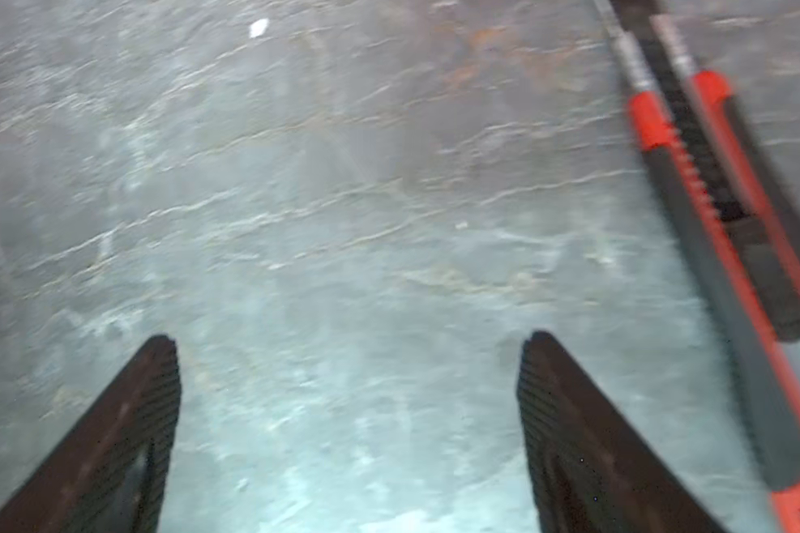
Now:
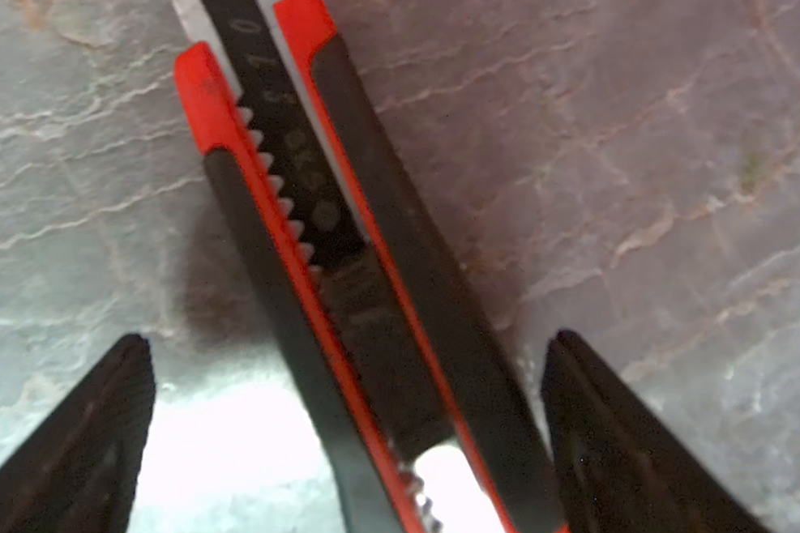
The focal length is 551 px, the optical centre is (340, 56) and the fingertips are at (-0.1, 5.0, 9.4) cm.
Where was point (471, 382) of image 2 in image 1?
out of view
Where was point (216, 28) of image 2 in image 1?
[659, 84]
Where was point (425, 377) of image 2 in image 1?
out of view
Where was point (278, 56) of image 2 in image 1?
[689, 103]
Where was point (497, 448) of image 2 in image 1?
out of view
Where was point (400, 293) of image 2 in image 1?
[782, 242]
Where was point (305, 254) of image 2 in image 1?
[712, 213]
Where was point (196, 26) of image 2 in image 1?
[647, 81]
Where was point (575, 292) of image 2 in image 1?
out of view
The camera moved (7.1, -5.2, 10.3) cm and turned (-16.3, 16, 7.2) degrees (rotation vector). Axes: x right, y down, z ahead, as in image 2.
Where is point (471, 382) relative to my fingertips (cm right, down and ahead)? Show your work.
Match in image 1: out of view, so can't triangulate
Estimated depth ≈ 9.4 cm
Right of the camera ≈ 2.2 cm
Down from the camera ≈ 5.2 cm
From the fingertips = (right, down, depth) − fingertips = (2.2, 5.2, 9.4) − (-0.1, 5.0, 9.4) = (2.3, 0.2, 0.0) cm
Between the fingers? maybe
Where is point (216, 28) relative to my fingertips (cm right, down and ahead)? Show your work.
Match in image 1: (659, 84)
Lens distortion: small
With the camera's turn undone = (659, 84) rotated by (16.3, -16, -7.2) degrees = (476, -99)
Shift in x = 476 − 216 = 260 px
Pixels from centre = 476 − 340 = 136 px
Depth = (focal length × move right − pixels from centre × move ahead) / shift = (551 × 7.1 − 136 × 10.3) / 260 = (3912.1 − 1400.8) / 260 = 2511.3 / 260 = 9.7 cm
Right of the camera = (x − centre x) × depth / focal length = (216 − 340) × 9.7 / 551 = -2.2 cm
Down from the camera = (y − centre y) × depth / focal length = (28 − 56) × 9.7 / 551 = -0.5 cm
From the fingertips = (right, down, depth) − fingertips = (-2.2, -0.5, 9.7) − (-0.1, 5.0, 9.4) = (-2.1, -5.5, 0.3) cm
Between the fingers? no
